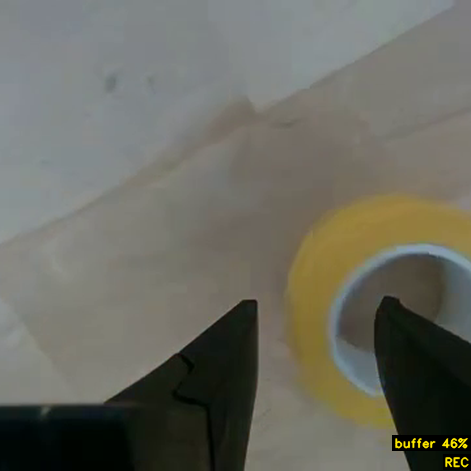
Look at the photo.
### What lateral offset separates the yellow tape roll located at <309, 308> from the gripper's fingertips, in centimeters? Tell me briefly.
That's 0.1 centimetres to the left.

